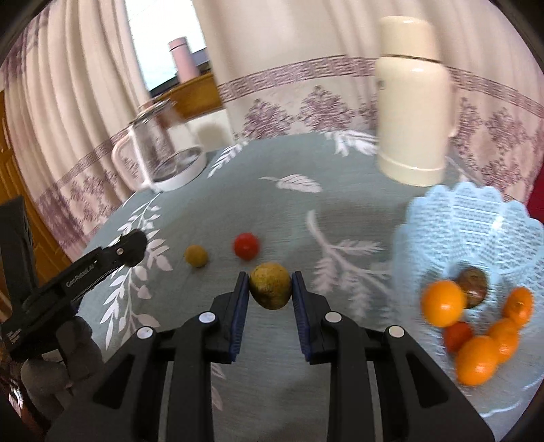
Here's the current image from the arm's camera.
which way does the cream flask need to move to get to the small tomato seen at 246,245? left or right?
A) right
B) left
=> B
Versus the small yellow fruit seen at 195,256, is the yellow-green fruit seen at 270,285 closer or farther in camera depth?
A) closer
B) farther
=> A
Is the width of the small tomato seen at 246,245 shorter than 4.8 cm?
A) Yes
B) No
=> A
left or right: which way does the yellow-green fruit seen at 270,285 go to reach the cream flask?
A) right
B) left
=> A
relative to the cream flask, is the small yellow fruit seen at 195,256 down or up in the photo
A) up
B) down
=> B
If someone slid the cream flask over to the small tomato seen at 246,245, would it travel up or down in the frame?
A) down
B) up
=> A
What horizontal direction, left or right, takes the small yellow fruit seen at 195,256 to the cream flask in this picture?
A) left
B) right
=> B
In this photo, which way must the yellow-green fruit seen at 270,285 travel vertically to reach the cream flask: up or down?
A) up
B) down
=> A
